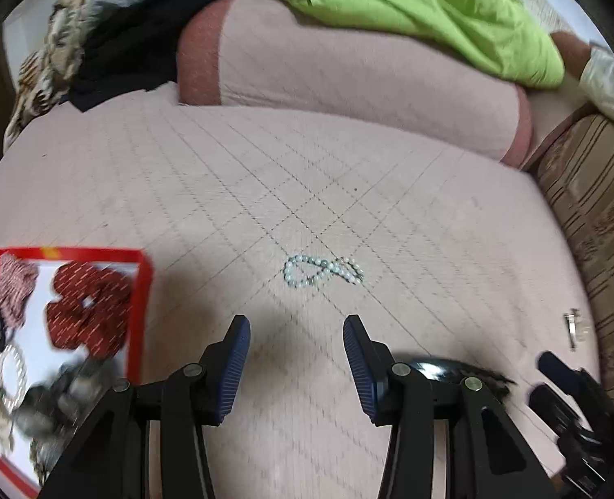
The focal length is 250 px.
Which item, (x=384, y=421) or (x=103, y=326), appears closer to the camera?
(x=384, y=421)

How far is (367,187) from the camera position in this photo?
278mm

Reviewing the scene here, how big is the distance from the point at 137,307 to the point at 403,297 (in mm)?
220

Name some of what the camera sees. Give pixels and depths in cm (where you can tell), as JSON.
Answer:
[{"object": "quilted pink bed", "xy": [341, 180], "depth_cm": 27.7}, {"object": "pearl bracelet", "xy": [323, 270]}, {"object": "red tray", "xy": [141, 310], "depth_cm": 15.7}]

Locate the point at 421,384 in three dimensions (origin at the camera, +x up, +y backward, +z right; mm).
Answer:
(-42, -65, 37)

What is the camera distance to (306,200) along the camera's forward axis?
25.3cm

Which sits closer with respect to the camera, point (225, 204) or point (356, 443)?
point (356, 443)

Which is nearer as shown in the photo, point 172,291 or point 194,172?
point 172,291

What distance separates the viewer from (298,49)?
304 millimetres

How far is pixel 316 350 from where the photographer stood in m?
0.179

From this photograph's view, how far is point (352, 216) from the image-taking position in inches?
9.90

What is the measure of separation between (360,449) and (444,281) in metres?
0.178

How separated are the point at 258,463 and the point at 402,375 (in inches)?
5.38

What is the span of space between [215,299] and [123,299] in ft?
0.242

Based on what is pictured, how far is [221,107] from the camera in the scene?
348 millimetres

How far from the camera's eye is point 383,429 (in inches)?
5.92

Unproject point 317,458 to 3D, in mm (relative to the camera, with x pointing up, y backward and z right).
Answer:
(-149, -134, 10)

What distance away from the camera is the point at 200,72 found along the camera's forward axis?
0.319 m
